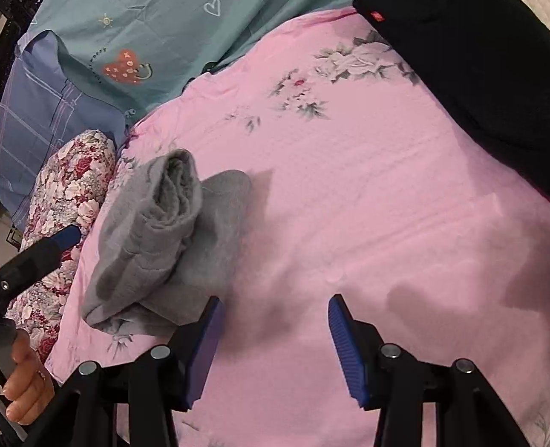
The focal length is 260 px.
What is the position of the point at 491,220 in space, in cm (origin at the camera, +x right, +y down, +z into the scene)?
(16.3, -0.5, 14.8)

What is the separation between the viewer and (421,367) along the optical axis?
0.07 metres

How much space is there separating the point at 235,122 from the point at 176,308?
1.106 feet

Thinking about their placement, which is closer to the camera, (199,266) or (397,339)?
(397,339)

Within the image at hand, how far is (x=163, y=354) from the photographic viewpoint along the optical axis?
0.07 meters

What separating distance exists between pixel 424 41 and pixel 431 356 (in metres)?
0.36

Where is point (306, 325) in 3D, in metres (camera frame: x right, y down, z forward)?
(0.023, 0.076, 0.184)

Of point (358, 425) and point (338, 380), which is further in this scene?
point (338, 380)

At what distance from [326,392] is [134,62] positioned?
0.86 meters

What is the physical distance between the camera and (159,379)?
0.06 meters

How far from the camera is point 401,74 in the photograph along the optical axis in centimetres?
28.7

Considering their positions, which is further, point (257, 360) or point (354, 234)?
point (354, 234)

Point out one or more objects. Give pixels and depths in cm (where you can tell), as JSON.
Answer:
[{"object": "black garment", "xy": [494, 64]}, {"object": "grey pants", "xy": [170, 239]}, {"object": "floral pillow", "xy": [68, 196], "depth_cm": 60.6}]

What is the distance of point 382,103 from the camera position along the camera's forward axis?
0.28 metres

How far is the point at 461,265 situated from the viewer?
0.15 metres

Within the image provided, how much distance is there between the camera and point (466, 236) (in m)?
0.15

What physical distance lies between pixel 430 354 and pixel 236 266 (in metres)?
0.19

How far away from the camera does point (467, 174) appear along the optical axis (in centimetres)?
17.8
